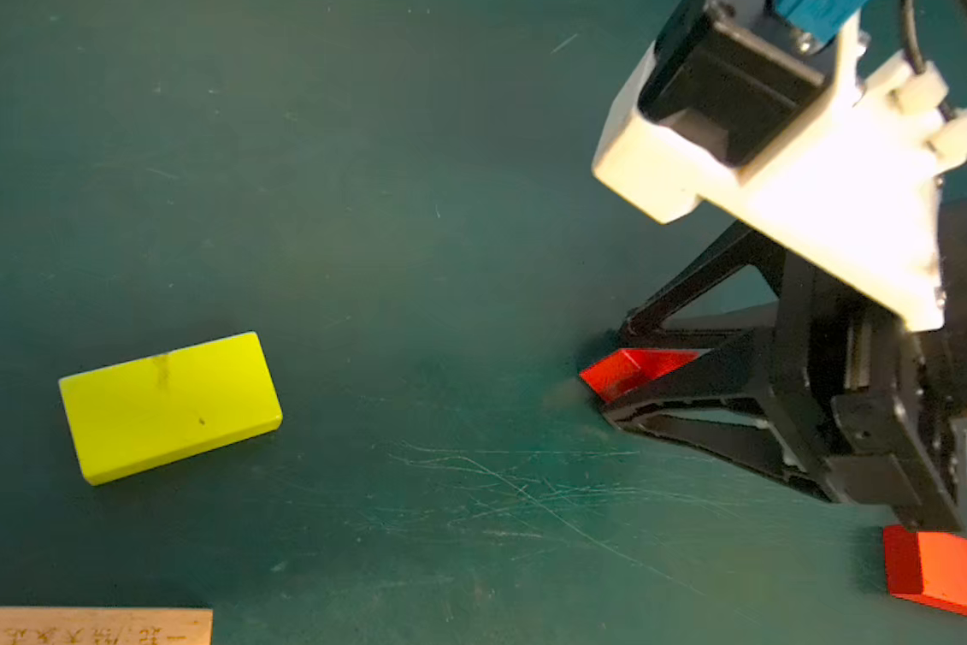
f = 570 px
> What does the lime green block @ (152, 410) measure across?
I'd estimate 1.2 inches.
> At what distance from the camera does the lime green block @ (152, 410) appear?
Looks like 6.9 inches.
